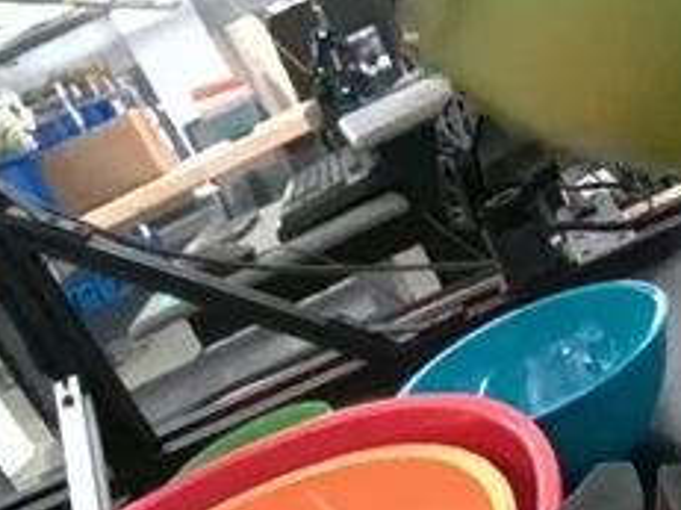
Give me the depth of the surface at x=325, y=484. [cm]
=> About 34.6 cm
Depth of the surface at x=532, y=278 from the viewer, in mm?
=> About 678 mm
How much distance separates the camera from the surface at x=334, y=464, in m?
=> About 0.346 m
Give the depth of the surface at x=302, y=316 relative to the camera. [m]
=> About 0.663 m
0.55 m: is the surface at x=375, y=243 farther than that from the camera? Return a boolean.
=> True
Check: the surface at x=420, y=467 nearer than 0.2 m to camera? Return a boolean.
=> False
